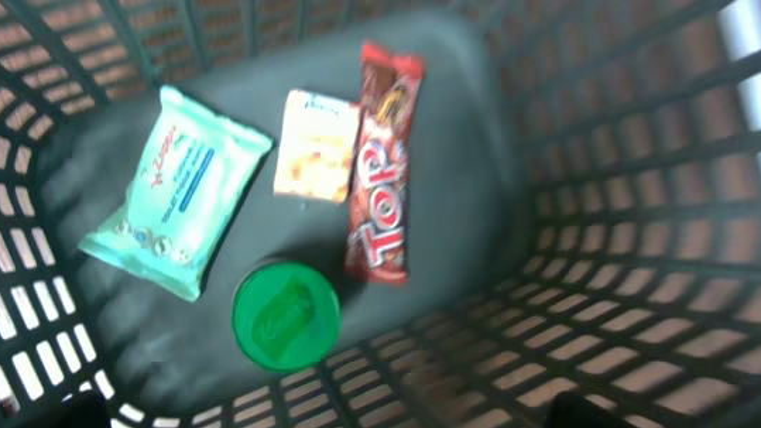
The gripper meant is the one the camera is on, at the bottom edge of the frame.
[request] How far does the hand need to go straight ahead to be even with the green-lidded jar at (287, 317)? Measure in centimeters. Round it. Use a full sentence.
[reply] Only counting the approach direction, the green-lidded jar at (287, 317) is forward of the fingertip plane by 16 centimeters.
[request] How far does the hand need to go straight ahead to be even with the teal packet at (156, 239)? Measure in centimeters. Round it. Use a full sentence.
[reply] Only counting the approach direction, the teal packet at (156, 239) is forward of the fingertip plane by 22 centimeters.
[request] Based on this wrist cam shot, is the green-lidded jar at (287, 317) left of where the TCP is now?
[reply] yes
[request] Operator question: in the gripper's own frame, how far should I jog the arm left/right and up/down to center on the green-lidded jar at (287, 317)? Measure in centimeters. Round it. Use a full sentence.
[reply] Aligning the claw with the green-lidded jar at (287, 317) in the gripper's frame takes 2 centimeters to the left and 8 centimeters down.
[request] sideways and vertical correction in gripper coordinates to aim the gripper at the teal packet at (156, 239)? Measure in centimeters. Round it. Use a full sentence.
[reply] To center the teal packet at (156, 239) on the tool axis, the gripper moves 12 centimeters to the left and 6 centimeters down.
